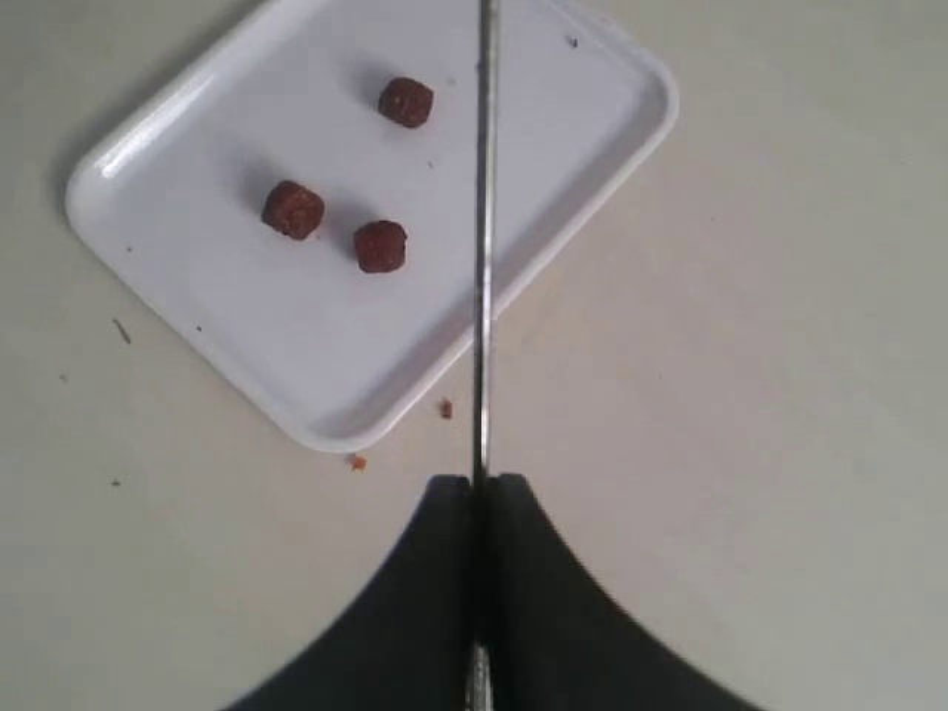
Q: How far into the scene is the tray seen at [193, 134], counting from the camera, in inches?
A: 14.3
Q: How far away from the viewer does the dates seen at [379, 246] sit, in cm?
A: 33.5
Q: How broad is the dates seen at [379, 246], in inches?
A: 0.9
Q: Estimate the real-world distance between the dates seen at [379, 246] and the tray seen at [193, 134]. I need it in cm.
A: 11.5
